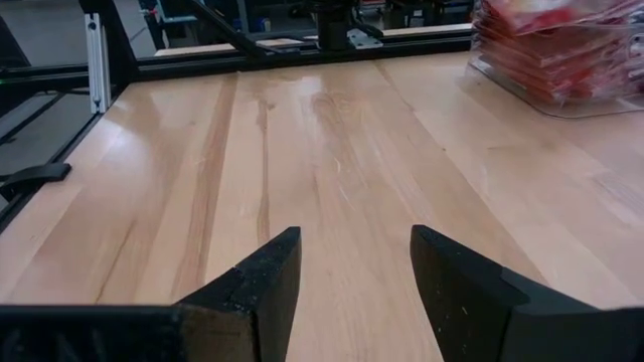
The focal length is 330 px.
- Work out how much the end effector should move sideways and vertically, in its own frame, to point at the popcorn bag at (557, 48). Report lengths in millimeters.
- right by 250 millimeters, up by 69 millimeters
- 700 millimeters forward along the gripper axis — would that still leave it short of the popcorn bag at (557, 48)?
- no
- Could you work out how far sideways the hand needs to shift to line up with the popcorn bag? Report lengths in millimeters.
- right by 250 millimeters
